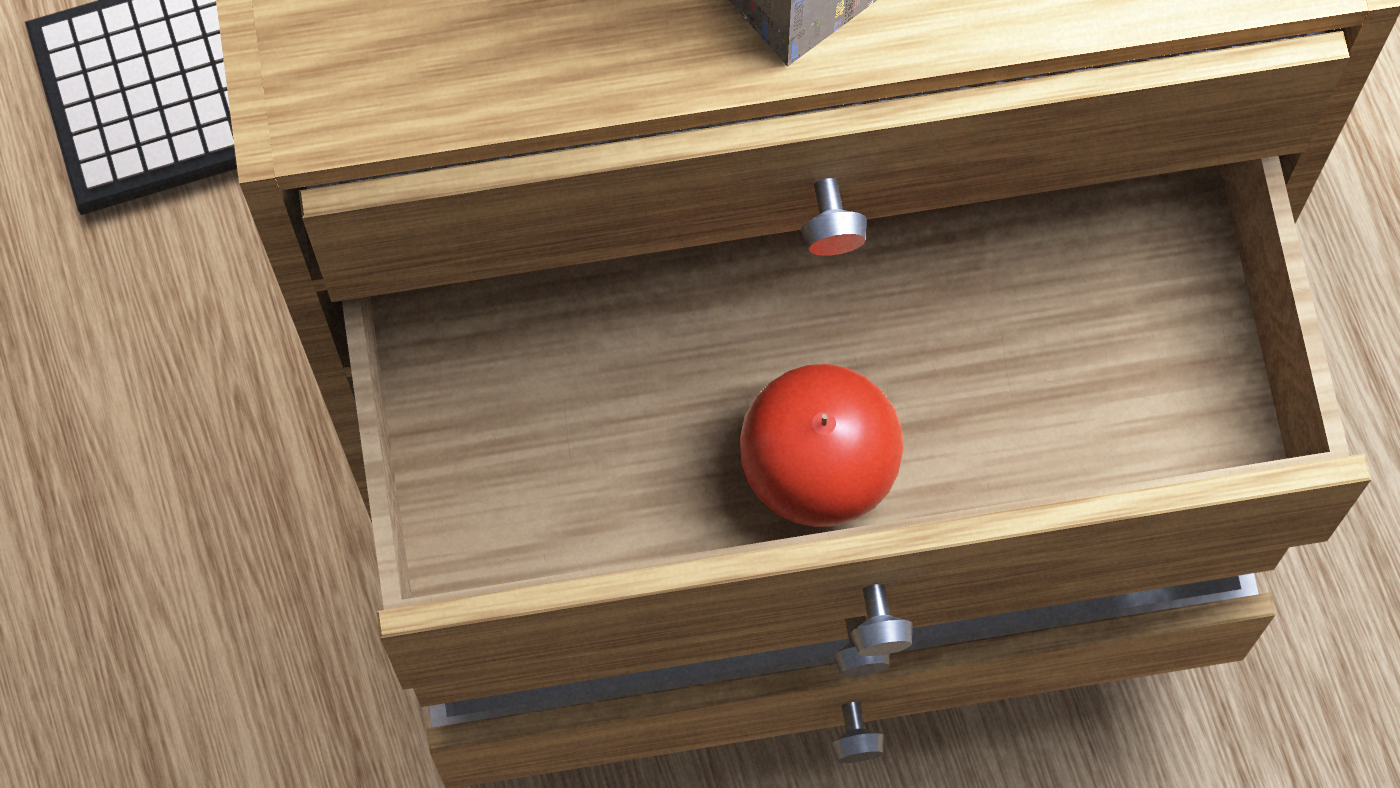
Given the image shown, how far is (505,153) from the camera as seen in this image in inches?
49.28

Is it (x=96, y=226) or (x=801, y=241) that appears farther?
(x=96, y=226)

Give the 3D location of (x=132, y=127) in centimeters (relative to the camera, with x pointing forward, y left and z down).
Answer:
(189.4, 34.5, -16.2)

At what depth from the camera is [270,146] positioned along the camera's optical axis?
4.067ft

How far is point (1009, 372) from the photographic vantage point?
146.0 cm

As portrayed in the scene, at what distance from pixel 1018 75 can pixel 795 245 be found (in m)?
0.241

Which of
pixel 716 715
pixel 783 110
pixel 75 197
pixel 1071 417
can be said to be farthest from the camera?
pixel 75 197

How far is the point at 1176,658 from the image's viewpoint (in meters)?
1.631

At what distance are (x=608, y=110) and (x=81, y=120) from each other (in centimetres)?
73.3

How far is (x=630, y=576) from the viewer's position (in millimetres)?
1327

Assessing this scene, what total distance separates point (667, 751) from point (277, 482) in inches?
13.07

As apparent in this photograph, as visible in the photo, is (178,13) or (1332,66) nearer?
(1332,66)

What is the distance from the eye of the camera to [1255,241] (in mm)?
1441

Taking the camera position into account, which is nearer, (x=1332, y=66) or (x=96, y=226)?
(x=1332, y=66)

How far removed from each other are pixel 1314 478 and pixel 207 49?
0.840 m

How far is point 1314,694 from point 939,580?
0.490m

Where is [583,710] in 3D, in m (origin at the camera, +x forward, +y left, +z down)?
(1.554, 0.058, 0.158)

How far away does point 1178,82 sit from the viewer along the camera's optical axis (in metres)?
1.266

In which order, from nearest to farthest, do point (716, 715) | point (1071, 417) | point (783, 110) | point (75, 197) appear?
point (783, 110), point (1071, 417), point (716, 715), point (75, 197)

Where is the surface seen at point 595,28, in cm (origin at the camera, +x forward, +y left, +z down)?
(125.5, 4.2, -14.7)

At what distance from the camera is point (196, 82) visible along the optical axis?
1.899 meters

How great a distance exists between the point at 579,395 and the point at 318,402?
1.416 feet

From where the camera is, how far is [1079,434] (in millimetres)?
1451
